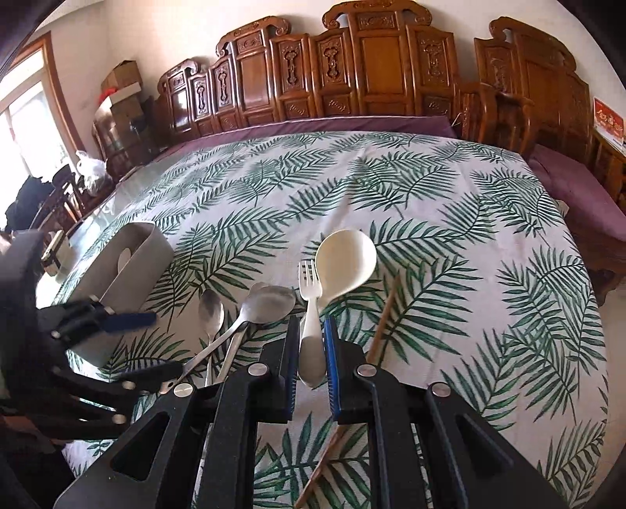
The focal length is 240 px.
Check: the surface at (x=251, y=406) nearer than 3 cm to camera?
No
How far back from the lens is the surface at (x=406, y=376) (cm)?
I'd say 15.0 cm.
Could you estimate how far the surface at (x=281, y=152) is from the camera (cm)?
47.1 cm.
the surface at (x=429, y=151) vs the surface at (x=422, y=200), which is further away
Looks like the surface at (x=429, y=151).
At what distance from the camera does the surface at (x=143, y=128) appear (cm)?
The camera is 127.8 cm from the surface at (x=143, y=128).
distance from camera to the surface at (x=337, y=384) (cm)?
The camera is 7.4 cm from the surface at (x=337, y=384).
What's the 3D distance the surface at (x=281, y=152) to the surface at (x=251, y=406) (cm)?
49.7 cm
